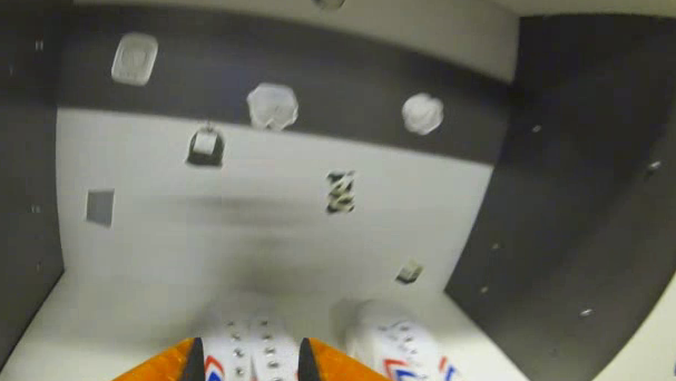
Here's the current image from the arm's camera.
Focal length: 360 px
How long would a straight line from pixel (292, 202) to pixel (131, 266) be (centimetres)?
I get 21.0cm.
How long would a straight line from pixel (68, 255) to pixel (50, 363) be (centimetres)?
I get 16.7cm.
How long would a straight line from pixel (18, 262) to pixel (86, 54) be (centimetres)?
I get 22.8cm.
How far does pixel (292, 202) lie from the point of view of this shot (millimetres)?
I'd estimate 373mm.
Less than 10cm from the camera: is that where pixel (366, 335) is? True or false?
false
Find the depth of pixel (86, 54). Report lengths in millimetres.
Around 250mm.
